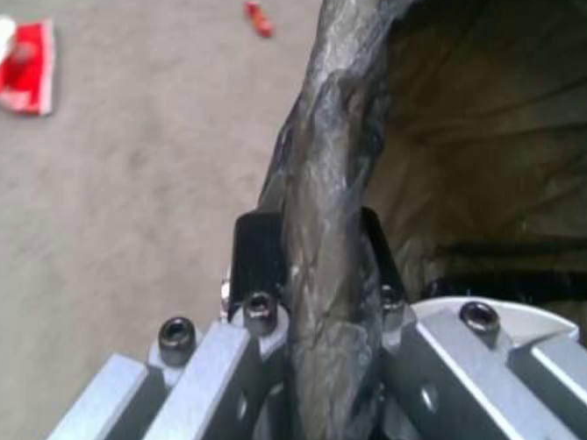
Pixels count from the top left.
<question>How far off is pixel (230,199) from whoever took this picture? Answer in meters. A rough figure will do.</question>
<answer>approx. 0.50m</answer>
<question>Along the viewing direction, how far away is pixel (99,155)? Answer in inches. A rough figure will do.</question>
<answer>approx. 20in</answer>
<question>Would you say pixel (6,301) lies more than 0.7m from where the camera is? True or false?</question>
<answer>false</answer>
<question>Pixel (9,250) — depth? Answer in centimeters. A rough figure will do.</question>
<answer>approx. 43cm</answer>
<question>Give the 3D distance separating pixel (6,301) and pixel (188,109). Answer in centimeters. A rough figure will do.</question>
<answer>approx. 27cm</answer>
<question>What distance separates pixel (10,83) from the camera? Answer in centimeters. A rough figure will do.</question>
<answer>approx. 55cm</answer>
